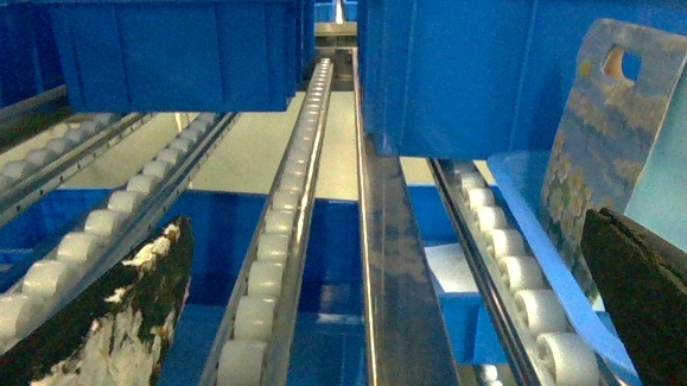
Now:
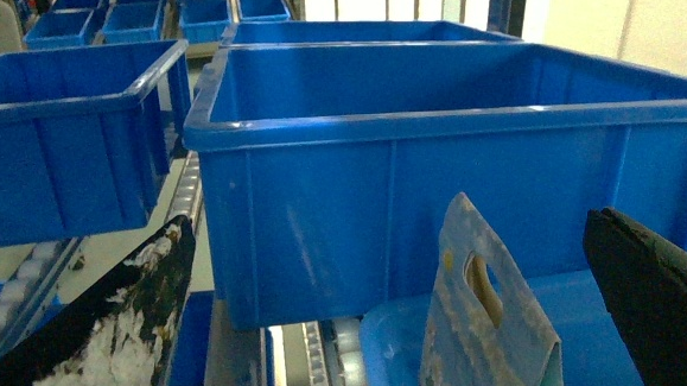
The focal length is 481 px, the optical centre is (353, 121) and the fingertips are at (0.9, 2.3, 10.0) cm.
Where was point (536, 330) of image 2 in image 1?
[676, 49]
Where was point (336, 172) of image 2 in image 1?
[484, 16]
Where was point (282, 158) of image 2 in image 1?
out of view
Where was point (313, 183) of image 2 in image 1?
[464, 23]
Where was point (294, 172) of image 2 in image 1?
[450, 11]
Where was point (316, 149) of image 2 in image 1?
out of view
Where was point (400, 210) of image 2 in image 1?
[534, 60]
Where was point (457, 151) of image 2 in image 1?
[591, 11]
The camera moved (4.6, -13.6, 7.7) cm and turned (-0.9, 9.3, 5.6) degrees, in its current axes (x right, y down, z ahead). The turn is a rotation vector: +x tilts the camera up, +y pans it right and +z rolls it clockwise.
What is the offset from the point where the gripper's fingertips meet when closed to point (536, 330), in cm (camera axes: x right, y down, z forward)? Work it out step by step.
Same point in image 1: (676, 49)
Lens distortion: small
Corrected for the turn = (676, 49) rotated by (0.9, -9.3, -5.6) degrees = (566, 23)
Parallax in y = 23 - 330 = -307 px
Pixels from centre = 23 - 121 = -98 px
Depth = (focal length · move down - pixels from centre · move ahead) / parallax = (481 · (-13.6) - (-98) · 7.7) / (-307) = (-6541.6 - (-754.6)) / (-307) = -5787 / (-307) = 18.9 cm
Right of the camera = (x - centre x) · depth / focal length = (536 - 353) · 18.9 / 481 = 7.2 cm
Down from the camera = (y - centre y) · depth / focal length = (330 - 121) · 18.9 / 481 = 8.2 cm
Offset = (right, down, depth) - fingertips = (7.2, 8.2, 18.9) - (0.9, 2.3, 10.0) = (6.3, 5.9, 8.9) cm
Between the fingers? no
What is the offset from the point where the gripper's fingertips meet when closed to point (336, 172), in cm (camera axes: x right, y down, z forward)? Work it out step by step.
Same point in image 1: (484, 16)
Lens distortion: small
Corrected for the turn = (484, 16) rotated by (0.9, -9.3, -5.6) degrees = (393, 3)
Parallax in y = 3 - 172 = -169 px
Pixels from centre = 3 - 121 = -118 px
Depth = (focal length · move down - pixels from centre · move ahead) / parallax = (481 · (-13.6) - (-118) · 7.7) / (-169) = (-6541.6 - (-908.6)) / (-169) = -5633 / (-169) = 33.3 cm
Right of the camera = (x - centre x) · depth / focal length = (336 - 353) · 33.3 / 481 = -1.2 cm
Down from the camera = (y - centre y) · depth / focal length = (172 - 121) · 33.3 / 481 = 3.5 cm
Offset = (right, down, depth) - fingertips = (-1.2, 3.5, 33.3) - (0.9, 2.3, 10.0) = (-2.1, 1.2, 23.3) cm
Between the fingers? no
